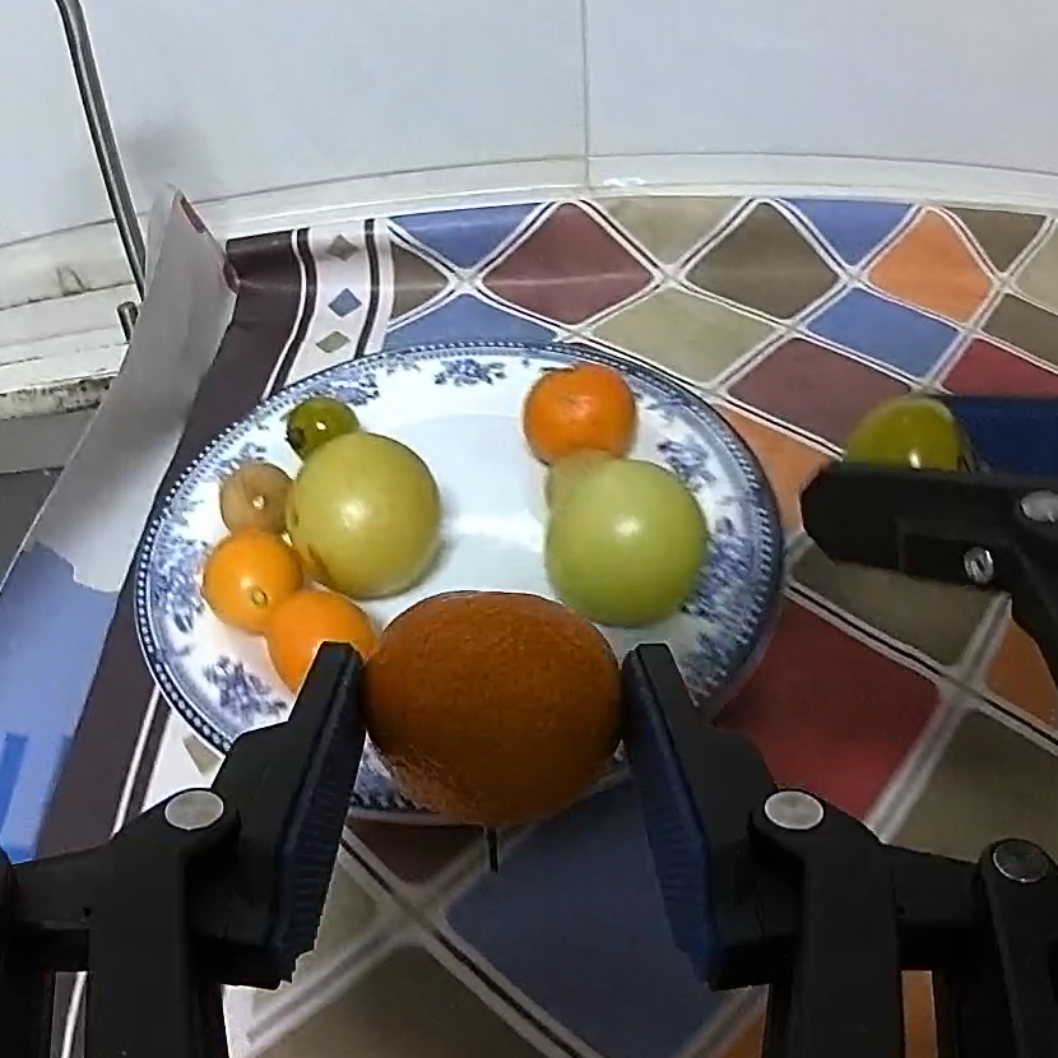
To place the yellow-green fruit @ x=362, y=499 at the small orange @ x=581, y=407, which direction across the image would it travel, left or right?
Right.
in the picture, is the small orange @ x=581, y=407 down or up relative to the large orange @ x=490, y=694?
Up.
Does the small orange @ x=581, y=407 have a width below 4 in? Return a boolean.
True
